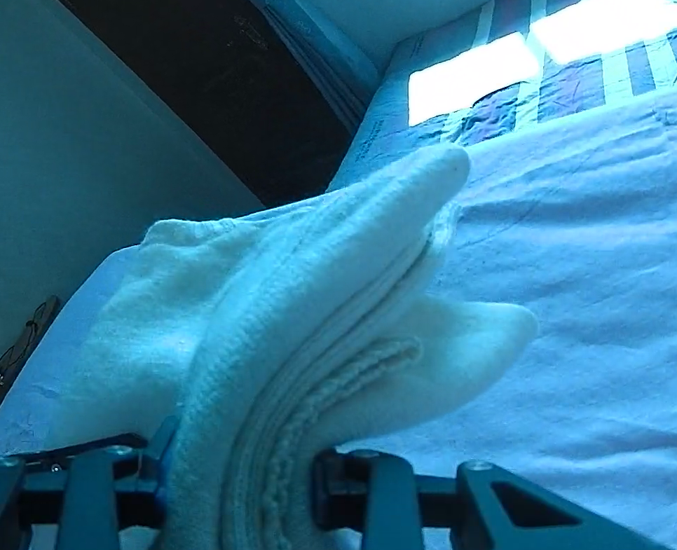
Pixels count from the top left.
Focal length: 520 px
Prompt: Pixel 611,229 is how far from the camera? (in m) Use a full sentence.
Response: The camera sees pixel 611,229 at a depth of 0.273 m.

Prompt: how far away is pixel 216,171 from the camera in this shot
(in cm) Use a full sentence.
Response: Seen from the camera, pixel 216,171 lies at a depth of 281.9 cm.

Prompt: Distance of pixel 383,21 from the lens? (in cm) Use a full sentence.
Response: Pixel 383,21 appears at a camera distance of 185.2 cm.

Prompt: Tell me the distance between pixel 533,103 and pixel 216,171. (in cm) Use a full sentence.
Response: The segment joining pixel 533,103 and pixel 216,171 has a length of 215.1 cm.

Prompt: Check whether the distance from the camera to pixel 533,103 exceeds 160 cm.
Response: No

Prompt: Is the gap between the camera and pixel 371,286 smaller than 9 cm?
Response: No

